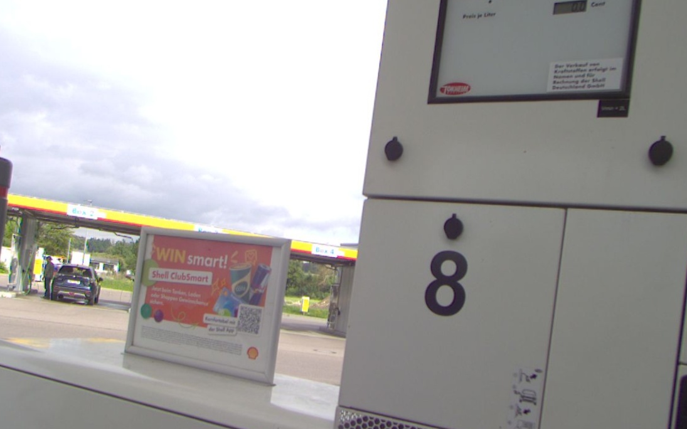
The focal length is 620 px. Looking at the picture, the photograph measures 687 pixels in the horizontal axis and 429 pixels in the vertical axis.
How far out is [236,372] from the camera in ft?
40.5

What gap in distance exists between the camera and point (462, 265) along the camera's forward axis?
26.0 metres

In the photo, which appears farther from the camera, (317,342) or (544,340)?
(544,340)

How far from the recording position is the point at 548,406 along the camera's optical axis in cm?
1495

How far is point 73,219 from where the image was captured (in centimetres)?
2684

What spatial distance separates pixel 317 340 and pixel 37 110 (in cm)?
2221

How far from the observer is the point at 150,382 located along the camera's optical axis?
8581 mm

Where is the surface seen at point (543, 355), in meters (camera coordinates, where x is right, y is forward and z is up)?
(8.85, 27.96, -6.09)

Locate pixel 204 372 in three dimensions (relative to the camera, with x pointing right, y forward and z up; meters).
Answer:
(-2.73, 11.78, -2.99)

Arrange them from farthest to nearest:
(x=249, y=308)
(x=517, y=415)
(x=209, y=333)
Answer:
1. (x=249, y=308)
2. (x=209, y=333)
3. (x=517, y=415)

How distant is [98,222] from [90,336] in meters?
13.8

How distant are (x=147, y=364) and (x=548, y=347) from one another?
20880 mm

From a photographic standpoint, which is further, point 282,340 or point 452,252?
point 452,252

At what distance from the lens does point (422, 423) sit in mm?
8920

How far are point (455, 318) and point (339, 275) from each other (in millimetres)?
8229

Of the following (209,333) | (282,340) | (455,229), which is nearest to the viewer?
(209,333)

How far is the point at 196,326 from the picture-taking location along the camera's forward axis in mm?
22085

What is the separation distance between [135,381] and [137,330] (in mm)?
9184

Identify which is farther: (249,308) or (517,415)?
(249,308)

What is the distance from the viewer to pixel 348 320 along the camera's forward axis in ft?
92.8

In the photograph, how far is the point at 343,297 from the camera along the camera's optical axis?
29.4m

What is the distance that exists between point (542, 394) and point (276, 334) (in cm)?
1034

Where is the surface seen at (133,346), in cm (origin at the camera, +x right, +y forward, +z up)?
(-496, 1400, -299)
